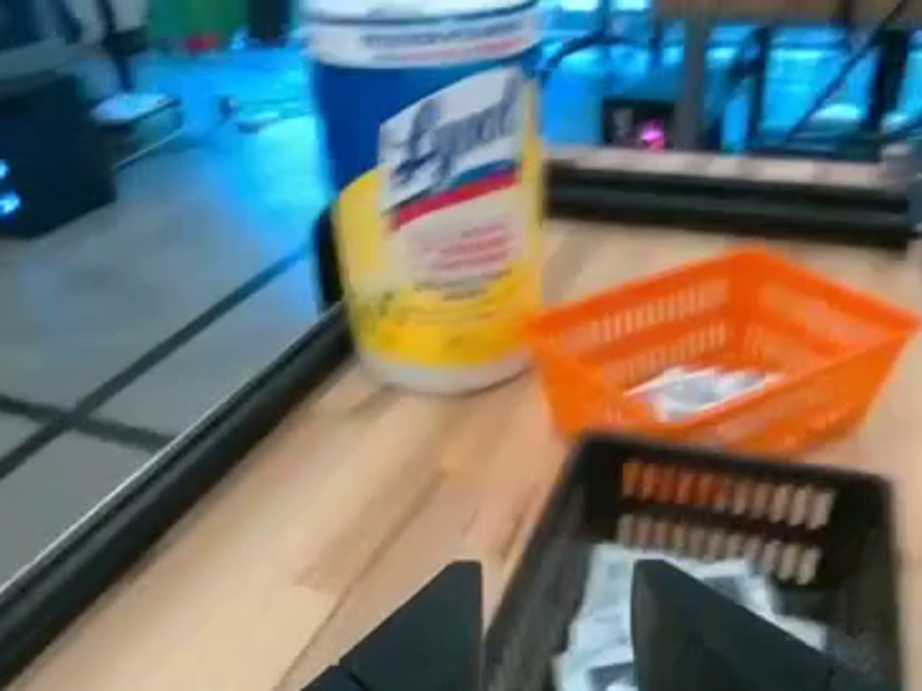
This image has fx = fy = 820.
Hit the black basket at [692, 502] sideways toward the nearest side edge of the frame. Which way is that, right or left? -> Right.
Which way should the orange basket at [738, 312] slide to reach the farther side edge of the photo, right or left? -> Left.
